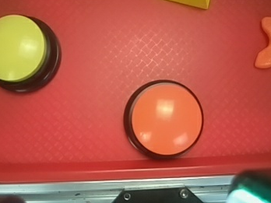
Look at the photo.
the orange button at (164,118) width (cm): 8
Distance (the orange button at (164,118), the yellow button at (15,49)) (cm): 17
